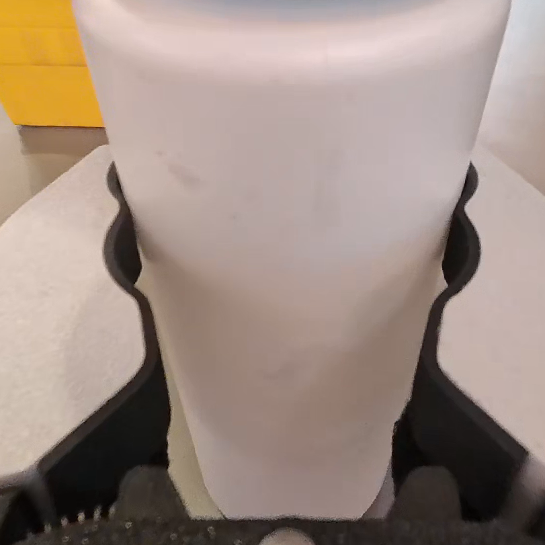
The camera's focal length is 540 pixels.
front-most of the spot at x=358, y=511, the spot at x=529, y=107: The spot at x=358, y=511.
farther target (the spot at x=208, y=310, the spot at x=97, y=33): The spot at x=208, y=310.
camera proximity the spot at x=75, y=433 vs the spot at x=321, y=298: The spot at x=75, y=433.
the spot at x=337, y=76 distance from lens: 64 millimetres.
true distance the spot at x=208, y=310 to the spot at x=75, y=433: 39 millimetres.
